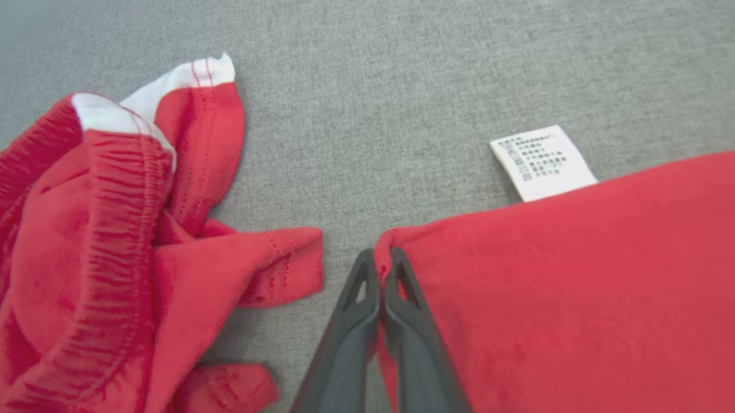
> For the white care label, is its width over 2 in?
Nope.
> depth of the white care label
Along the camera's viewing axis, the white care label is 4.7 in out.
